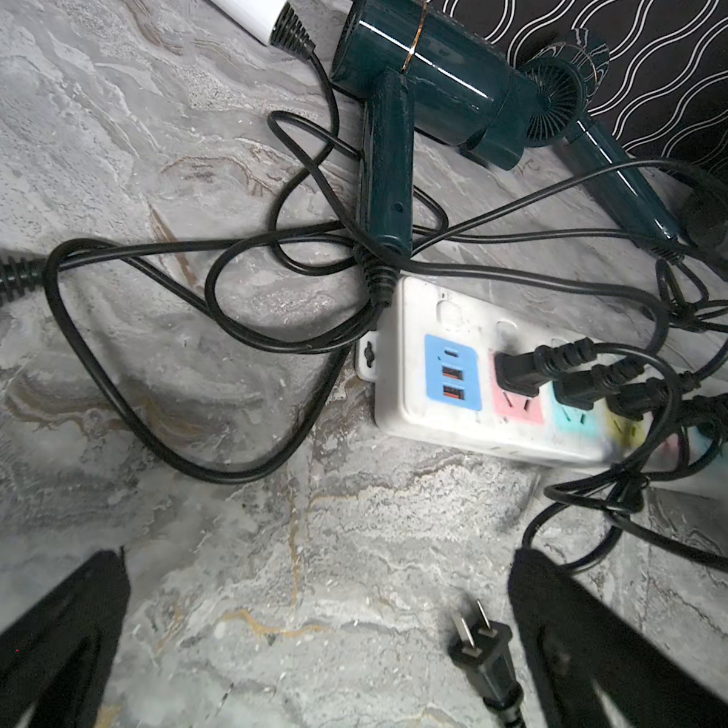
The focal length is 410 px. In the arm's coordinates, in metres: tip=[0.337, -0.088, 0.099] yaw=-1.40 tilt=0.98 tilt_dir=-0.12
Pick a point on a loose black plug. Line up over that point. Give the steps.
Loose black plug: at (482, 645)
Spot straight below the gripper: (237, 565)
Gap right in the image ≈ 0.111 m
Gap up in the image ≈ -0.031 m
Image right, in the arm's axes = (cos(yaw), sin(yaw)) = (cos(-1.40), sin(-1.40)) = (0.170, -0.985)
Image up, in the arm's axes = (-sin(yaw), cos(yaw)) = (0.985, 0.170)
Move = gap right * image right + gap up * image up = 0.111 * (0.170, -0.985) + (-0.031) * (0.985, 0.170) = (-0.012, -0.115) m
New position = tip + move = (0.337, -0.088) + (-0.012, -0.115) = (0.325, -0.203) m
Distance to move = sqrt((-0.012)^2 + (-0.115)^2) = 0.116 m
Already lined up (within 0.02 m)? 0.116 >= 0.02, so no
